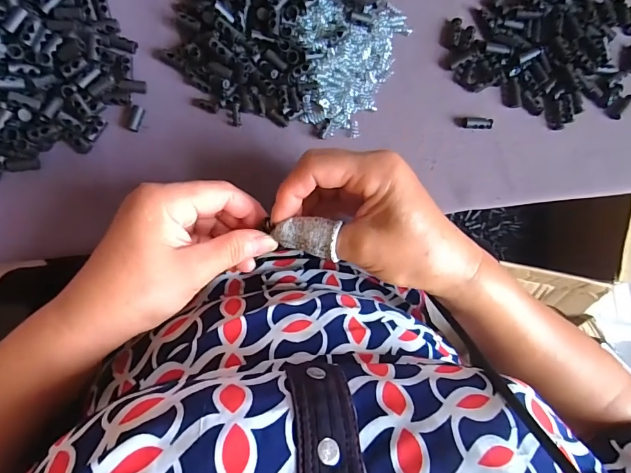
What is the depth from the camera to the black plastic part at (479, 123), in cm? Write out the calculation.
Edge pixels: (463, 122), (493, 123)
Physical size across the view ≈ 2.5 cm
Apparent size = √((493 - 463)² + (123 - 122)²) = 30 px
Focal length ≈ 410 px
Distance from the camera = focal length × physical size / apparent size = 410 × 2.5 / 30 = 34.2 cm
